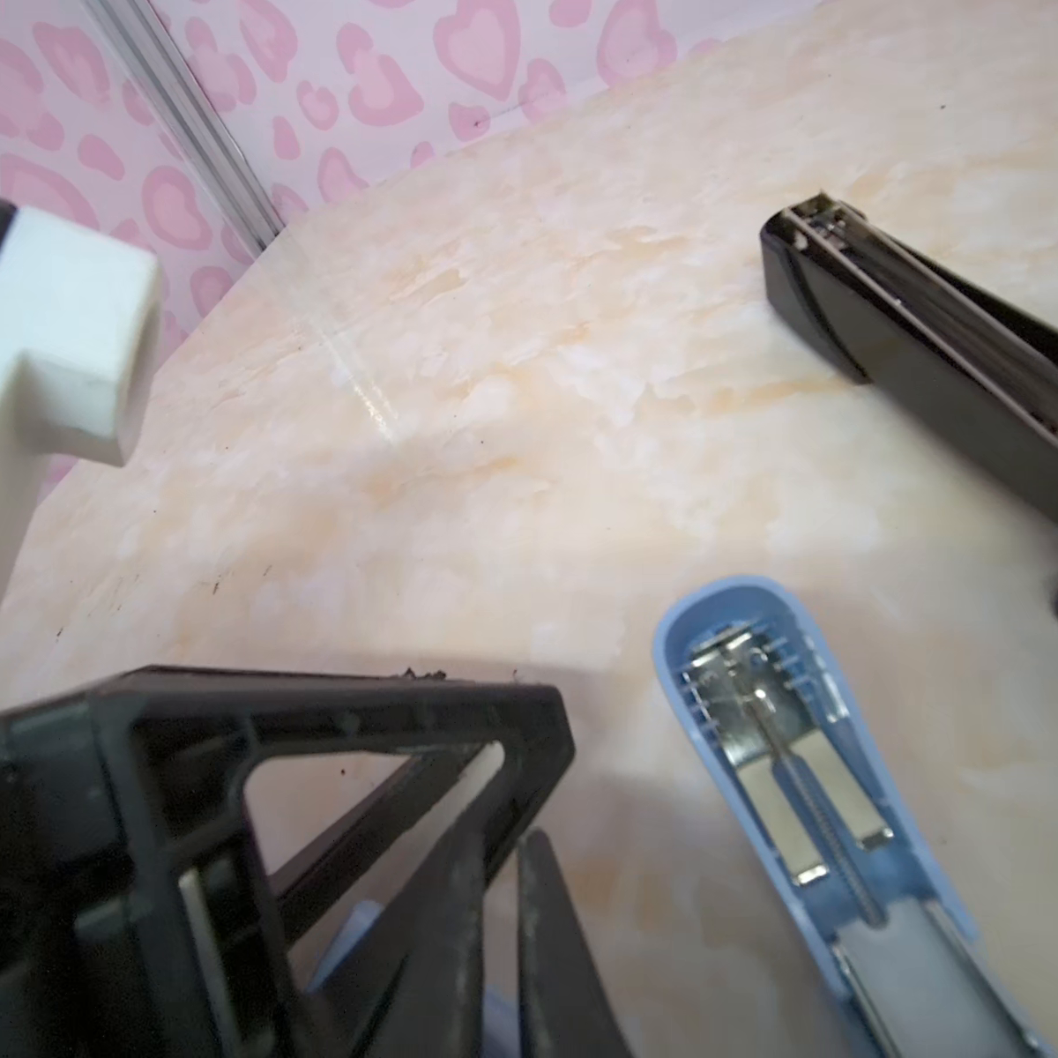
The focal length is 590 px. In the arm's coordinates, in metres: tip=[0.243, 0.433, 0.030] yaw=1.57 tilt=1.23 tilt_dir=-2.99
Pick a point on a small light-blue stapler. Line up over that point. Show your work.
Small light-blue stapler: at (770, 733)
Going straight down, the gripper lands at: (568, 919)
Error right in the picture: about 0.046 m
Error up in the picture: about 0.019 m
Picture right, in the arm's axes = (cos(yaw), sin(yaw)) = (cos(1.57), sin(1.57)) = (0.001, 1.000)
Picture up, in the arm's axes = (-sin(yaw), cos(yaw)) = (-1.000, 0.001)
Move = error right * picture right + error up * picture up = 0.046 * (0.001, 1.000) + 0.019 * (-1.000, 0.001) = (-0.019, 0.046) m
Goal = tip + move = (0.243, 0.433) + (-0.019, 0.046) = (0.224, 0.479) m
Distance to move = sqrt((-0.019)^2 + 0.046^2) = 0.050 m
Lined up already (within 0.02 m)? 0.050 >= 0.02, so no
